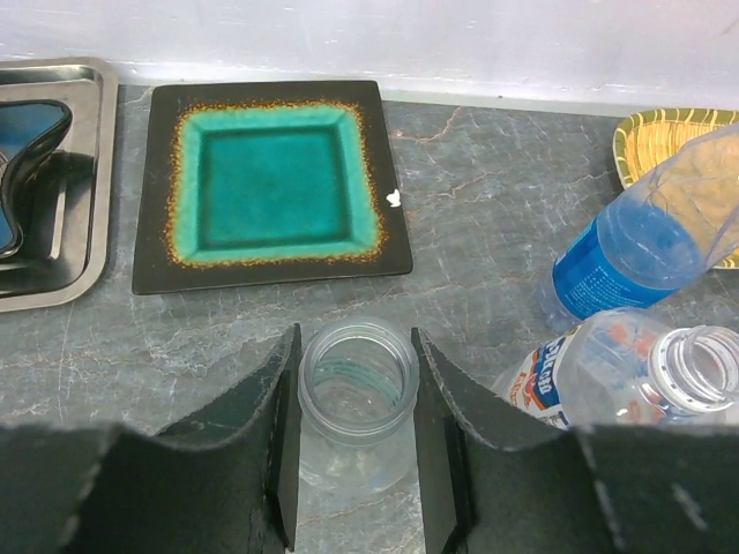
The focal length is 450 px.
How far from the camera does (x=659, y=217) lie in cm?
23.0

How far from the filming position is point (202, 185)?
0.38m

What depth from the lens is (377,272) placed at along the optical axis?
13.84 inches

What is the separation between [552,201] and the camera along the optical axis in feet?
1.36

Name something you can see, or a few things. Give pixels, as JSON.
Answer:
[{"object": "green-label bottle", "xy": [358, 381]}]

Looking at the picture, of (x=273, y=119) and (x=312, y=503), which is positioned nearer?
(x=312, y=503)

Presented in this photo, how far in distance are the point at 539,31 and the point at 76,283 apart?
0.46 m

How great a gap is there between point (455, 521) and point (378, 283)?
29.7 centimetres

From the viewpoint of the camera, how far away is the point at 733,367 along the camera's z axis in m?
0.16

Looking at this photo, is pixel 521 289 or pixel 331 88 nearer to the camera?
pixel 521 289

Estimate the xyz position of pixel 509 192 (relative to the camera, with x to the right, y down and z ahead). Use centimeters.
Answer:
(13.2, -7.9, 41.6)

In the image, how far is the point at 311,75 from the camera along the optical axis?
0.46 m

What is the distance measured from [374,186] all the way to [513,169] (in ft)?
0.46

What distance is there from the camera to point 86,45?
0.43 m

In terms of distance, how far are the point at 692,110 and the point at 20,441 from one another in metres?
0.55

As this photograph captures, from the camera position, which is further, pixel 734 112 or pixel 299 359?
pixel 734 112

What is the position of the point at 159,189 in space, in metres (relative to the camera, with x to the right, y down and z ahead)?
(-0.169, -0.072, 0.366)

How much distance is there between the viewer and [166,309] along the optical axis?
0.35m
